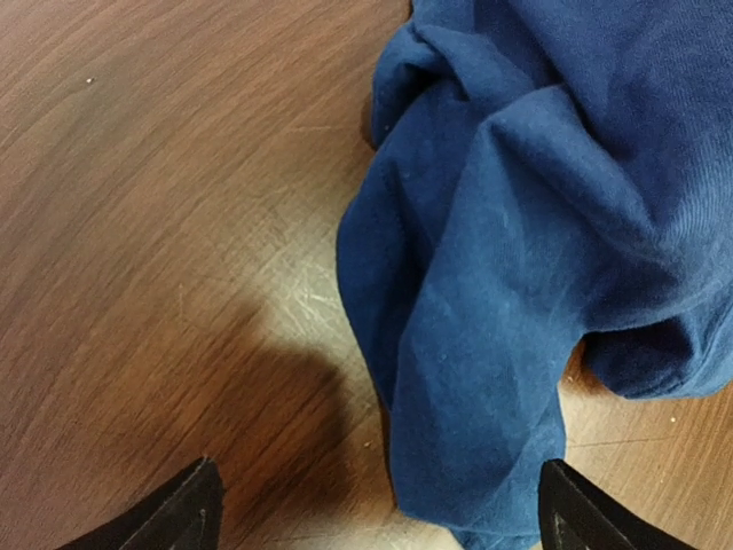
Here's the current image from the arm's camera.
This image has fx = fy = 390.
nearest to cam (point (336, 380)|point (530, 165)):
Point (530, 165)
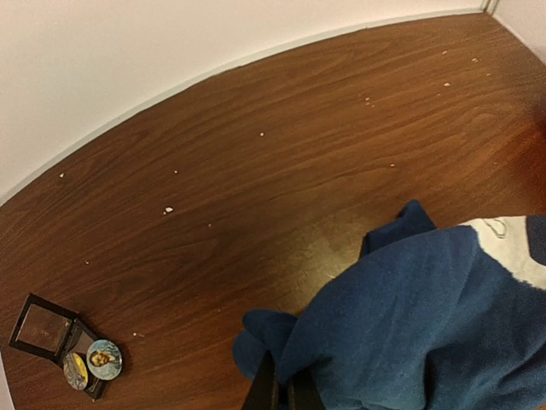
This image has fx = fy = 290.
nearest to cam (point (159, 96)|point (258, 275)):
Point (258, 275)
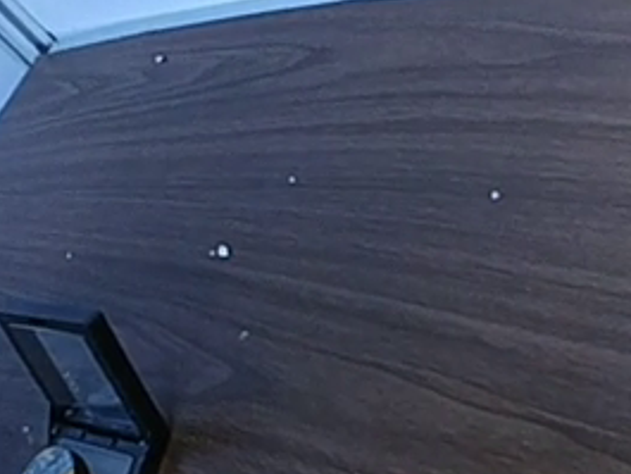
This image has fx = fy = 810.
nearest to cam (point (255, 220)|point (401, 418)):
Point (401, 418)
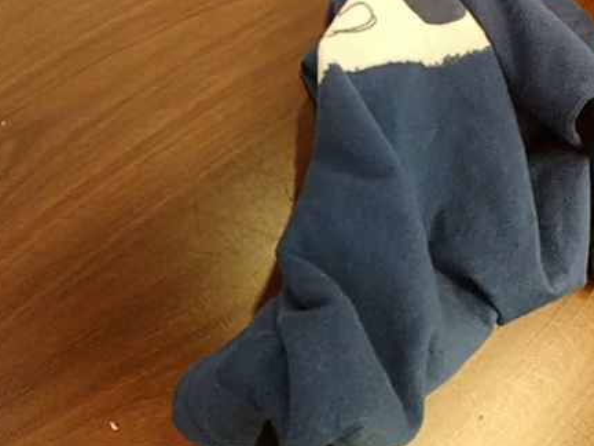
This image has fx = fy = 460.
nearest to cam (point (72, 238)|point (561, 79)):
Point (561, 79)
